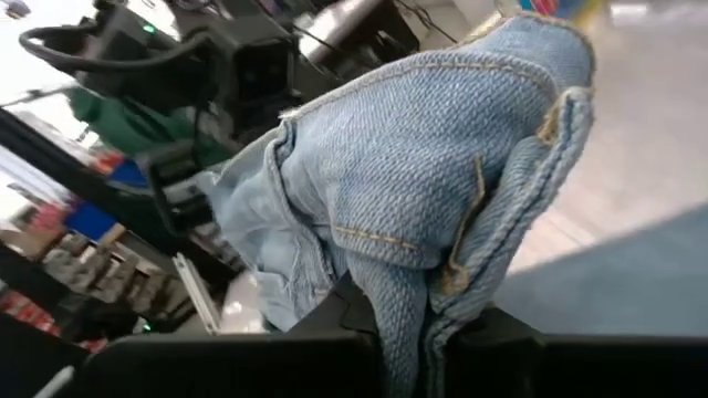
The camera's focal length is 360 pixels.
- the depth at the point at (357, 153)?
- 7.6 cm.
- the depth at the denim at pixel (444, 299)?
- 7.0 cm.
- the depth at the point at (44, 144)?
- 50.3 cm.
